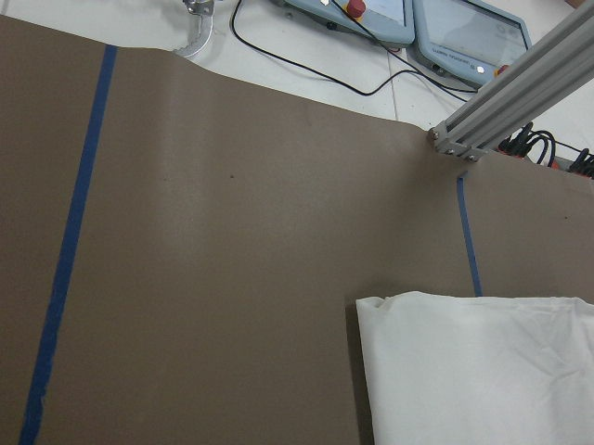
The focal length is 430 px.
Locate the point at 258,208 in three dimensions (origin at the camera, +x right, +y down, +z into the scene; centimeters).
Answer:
(-3.6, -1.6, 39.9)

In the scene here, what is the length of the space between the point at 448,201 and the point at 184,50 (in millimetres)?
381

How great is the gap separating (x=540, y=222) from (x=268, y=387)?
0.424 m

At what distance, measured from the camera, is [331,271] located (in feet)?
1.331

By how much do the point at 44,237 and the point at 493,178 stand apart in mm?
502

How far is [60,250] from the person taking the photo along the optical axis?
1.041 feet

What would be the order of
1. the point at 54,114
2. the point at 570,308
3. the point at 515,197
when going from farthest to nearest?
the point at 515,197 > the point at 570,308 > the point at 54,114

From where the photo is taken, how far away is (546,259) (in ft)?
1.757

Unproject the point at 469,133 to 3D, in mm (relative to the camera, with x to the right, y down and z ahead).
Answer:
(197, -106, 496)

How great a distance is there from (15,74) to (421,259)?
0.410m

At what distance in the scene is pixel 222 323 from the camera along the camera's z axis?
345mm

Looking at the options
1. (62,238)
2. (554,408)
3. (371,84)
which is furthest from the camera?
(371,84)

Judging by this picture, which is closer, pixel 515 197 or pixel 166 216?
pixel 166 216

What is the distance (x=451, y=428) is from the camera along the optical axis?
0.385 meters

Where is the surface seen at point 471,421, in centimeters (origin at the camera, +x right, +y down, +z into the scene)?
(16.0, 18.1, 39.7)

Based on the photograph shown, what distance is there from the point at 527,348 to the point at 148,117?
44.6cm

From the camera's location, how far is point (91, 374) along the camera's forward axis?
295mm

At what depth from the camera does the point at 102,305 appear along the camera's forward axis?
0.314m

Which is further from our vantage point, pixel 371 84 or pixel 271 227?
pixel 371 84

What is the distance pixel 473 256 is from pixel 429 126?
0.296m

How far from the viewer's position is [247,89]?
44.7 centimetres

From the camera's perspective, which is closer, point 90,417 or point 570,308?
point 90,417

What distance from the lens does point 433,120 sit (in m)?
0.720
